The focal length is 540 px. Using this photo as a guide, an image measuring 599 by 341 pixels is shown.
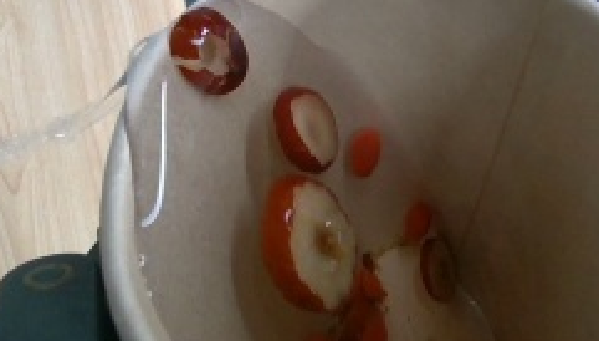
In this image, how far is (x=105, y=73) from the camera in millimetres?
414

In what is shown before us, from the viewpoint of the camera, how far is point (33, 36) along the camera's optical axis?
14.56 inches

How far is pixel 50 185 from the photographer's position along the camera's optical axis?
0.358m

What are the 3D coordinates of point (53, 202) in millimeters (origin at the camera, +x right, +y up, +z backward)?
(-157, -20, -358)

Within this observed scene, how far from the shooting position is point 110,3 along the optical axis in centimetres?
43.0

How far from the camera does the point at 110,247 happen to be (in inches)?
2.63

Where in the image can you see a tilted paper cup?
(433,192)

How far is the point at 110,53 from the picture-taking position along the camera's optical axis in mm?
420

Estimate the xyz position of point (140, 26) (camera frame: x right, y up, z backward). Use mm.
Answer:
(-132, 121, -452)

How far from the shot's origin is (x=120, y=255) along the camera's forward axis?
0.066 meters

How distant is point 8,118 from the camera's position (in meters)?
0.345
